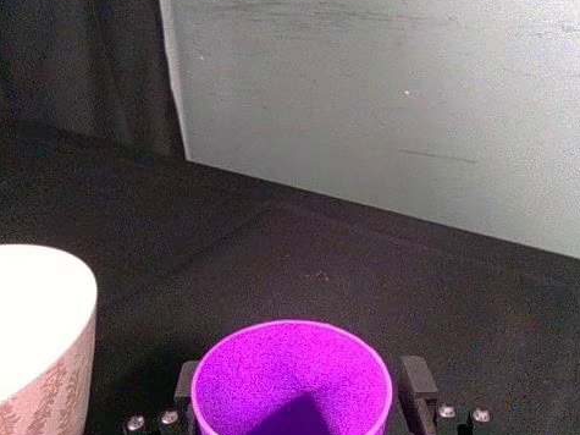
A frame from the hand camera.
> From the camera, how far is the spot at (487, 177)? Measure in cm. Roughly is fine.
approx. 69 cm
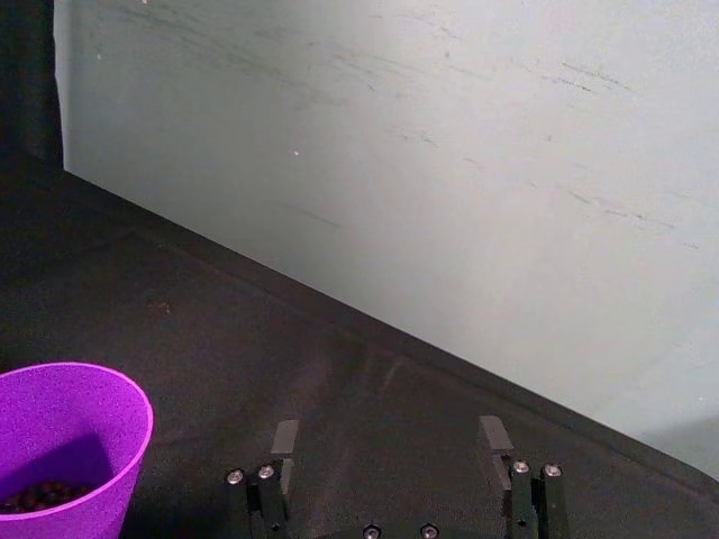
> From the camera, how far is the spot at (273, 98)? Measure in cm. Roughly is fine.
approx. 69 cm
